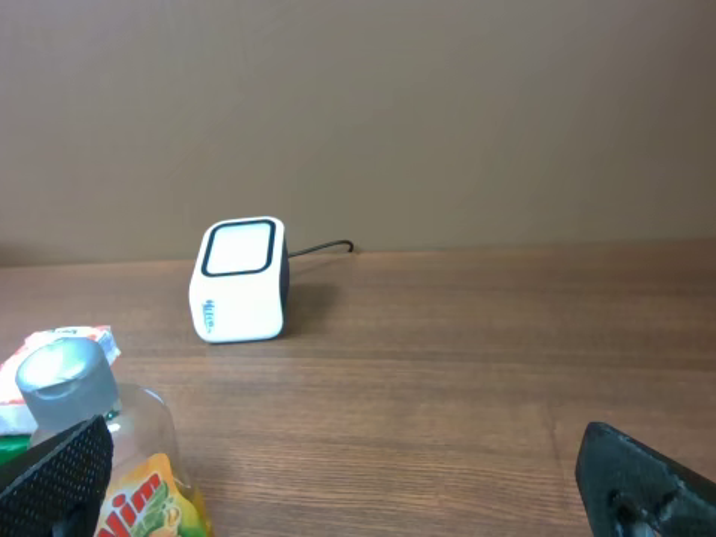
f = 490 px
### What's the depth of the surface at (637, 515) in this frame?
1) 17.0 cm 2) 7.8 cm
2

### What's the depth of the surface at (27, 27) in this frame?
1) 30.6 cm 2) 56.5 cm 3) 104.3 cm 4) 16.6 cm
2

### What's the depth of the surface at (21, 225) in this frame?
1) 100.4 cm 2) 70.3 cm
2

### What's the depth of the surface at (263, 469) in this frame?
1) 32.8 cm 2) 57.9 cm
1

